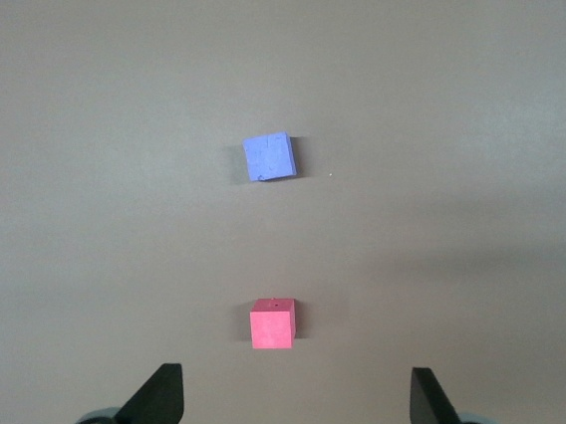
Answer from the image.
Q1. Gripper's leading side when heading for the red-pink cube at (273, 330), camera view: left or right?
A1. left

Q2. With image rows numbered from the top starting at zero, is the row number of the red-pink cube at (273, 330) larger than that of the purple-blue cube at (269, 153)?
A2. yes

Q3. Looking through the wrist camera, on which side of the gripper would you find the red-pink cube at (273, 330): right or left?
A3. left

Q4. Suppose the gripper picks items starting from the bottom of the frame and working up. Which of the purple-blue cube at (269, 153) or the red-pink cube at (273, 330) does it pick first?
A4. the red-pink cube

